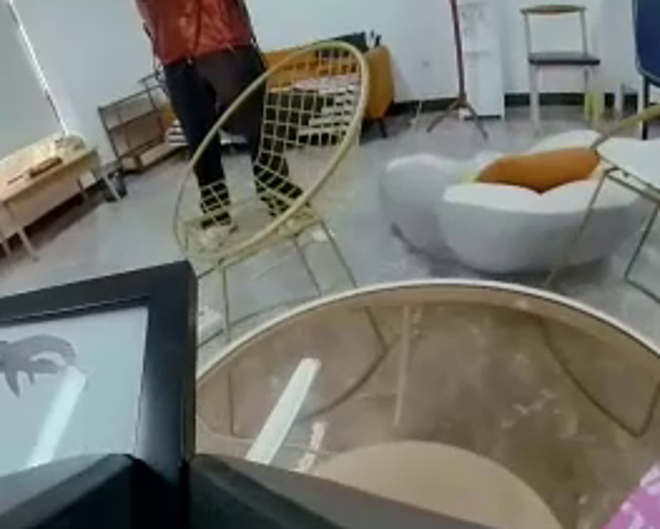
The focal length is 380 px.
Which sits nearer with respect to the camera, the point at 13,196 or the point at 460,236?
the point at 460,236

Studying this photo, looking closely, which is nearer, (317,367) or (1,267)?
(317,367)

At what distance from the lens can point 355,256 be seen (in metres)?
1.442

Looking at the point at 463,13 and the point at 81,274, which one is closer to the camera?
the point at 81,274

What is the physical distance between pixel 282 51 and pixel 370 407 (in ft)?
9.645

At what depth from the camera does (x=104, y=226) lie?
82.92 inches

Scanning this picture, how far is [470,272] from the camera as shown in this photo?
126.1 cm

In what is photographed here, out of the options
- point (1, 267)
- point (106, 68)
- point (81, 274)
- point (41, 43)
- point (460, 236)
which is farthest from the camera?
point (106, 68)

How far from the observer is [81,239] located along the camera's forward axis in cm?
202.5

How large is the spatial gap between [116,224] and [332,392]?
2110 mm

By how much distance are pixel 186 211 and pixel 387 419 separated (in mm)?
1845

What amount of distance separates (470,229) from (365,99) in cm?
55.4

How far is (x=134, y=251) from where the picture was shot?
1746 millimetres

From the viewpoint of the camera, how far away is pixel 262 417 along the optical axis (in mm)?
481

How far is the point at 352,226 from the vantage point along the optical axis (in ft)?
5.350

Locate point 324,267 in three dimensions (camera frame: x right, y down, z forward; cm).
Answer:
(-1.6, 0.9, 140.8)

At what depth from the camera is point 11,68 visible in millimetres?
2082

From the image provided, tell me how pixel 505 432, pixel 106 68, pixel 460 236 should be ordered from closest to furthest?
pixel 505 432 → pixel 460 236 → pixel 106 68

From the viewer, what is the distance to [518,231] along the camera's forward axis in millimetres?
968

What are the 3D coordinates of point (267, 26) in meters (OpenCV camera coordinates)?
(-0.372, -1.911, 2.811)

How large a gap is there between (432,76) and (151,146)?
94.20 inches

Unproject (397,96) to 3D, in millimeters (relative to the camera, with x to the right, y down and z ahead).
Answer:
(564, -1245, 2926)

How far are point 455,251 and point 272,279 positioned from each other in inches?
23.95
